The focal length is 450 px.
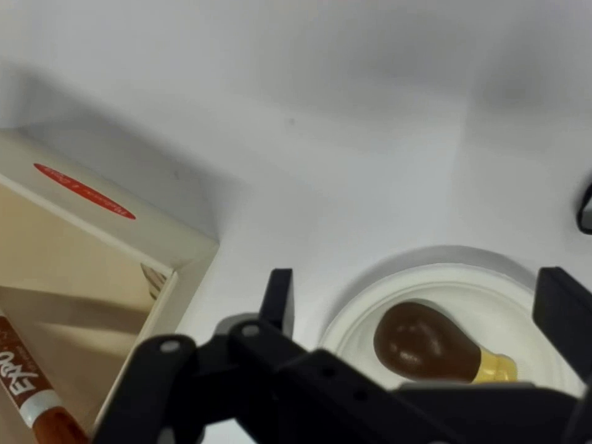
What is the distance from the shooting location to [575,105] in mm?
228

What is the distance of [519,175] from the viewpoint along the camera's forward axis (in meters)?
0.24

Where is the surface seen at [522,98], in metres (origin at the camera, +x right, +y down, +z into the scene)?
(0.120, -0.066, 0.231)

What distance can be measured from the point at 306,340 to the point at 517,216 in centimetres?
14.2

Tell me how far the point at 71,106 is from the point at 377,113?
172 millimetres

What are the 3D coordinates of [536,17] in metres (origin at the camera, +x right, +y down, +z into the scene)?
(0.123, -0.105, 0.223)

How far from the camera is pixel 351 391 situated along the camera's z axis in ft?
0.28

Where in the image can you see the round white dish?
(507, 320)

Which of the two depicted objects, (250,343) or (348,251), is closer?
(250,343)

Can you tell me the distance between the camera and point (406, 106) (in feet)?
0.79

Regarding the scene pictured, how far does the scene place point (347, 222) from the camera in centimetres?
25.6

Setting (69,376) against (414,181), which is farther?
(69,376)

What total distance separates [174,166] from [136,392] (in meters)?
0.19

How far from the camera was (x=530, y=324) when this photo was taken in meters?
0.24

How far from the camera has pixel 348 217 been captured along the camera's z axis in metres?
0.26

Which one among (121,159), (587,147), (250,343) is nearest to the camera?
(250,343)

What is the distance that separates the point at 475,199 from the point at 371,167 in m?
0.06

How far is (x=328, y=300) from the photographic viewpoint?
267mm
